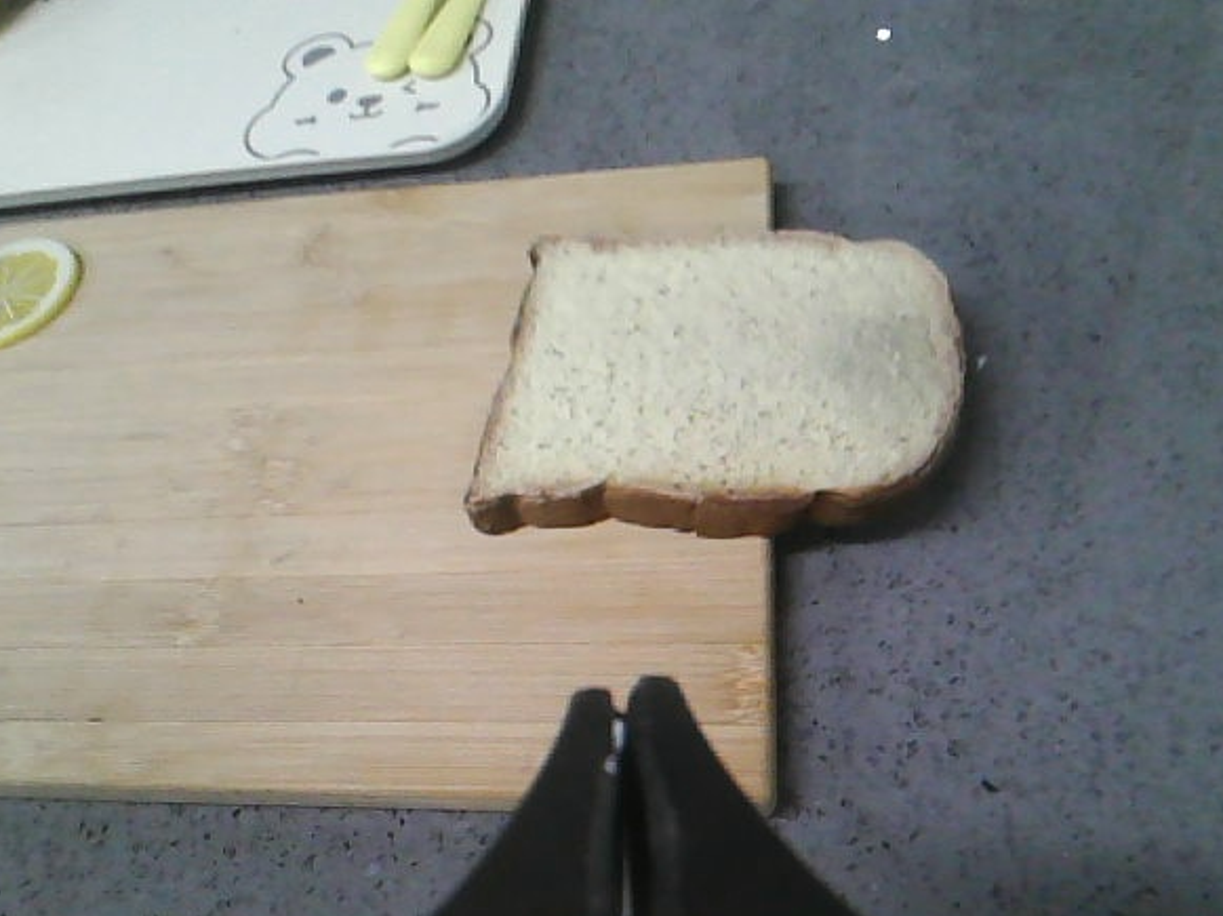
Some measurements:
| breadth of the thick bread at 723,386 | 13.5 centimetres |
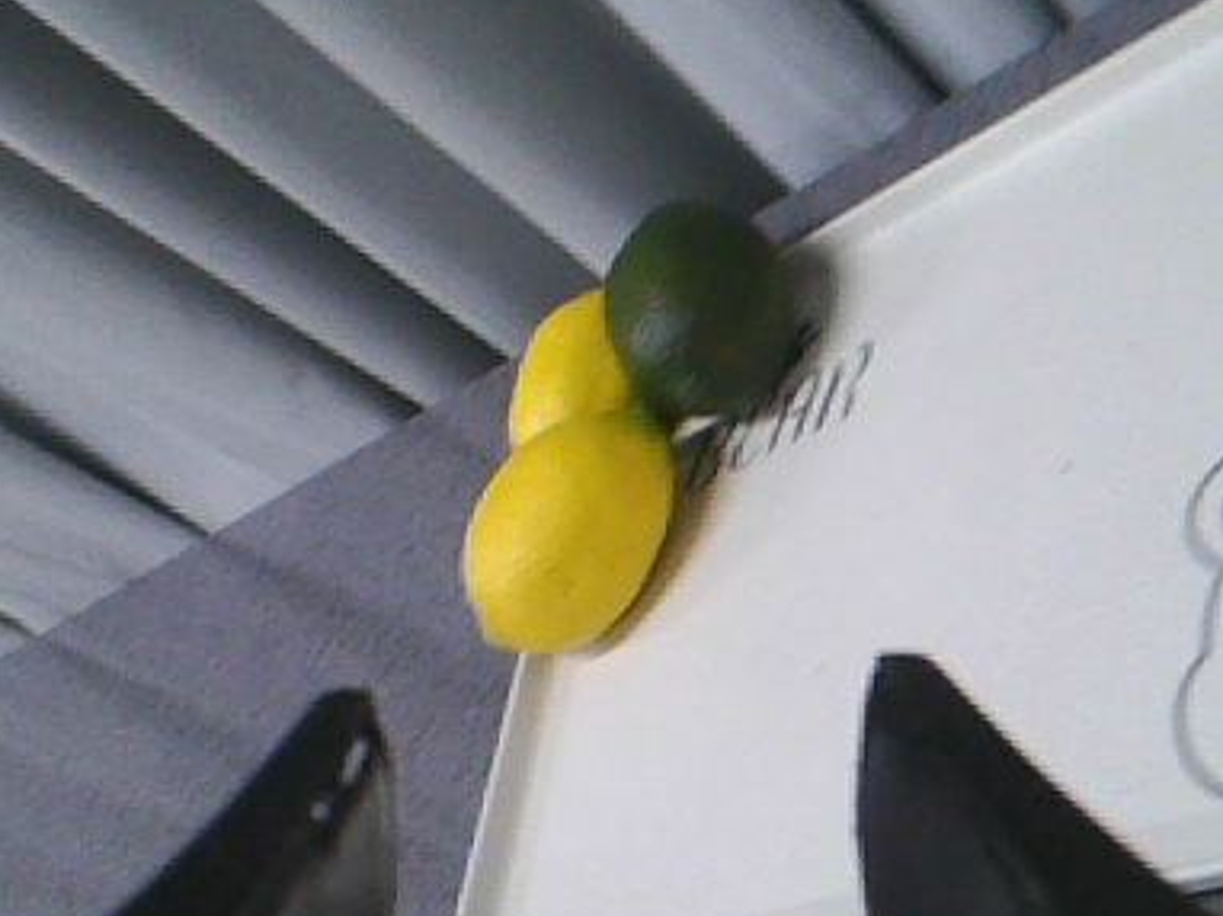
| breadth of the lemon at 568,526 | 6.0 centimetres |
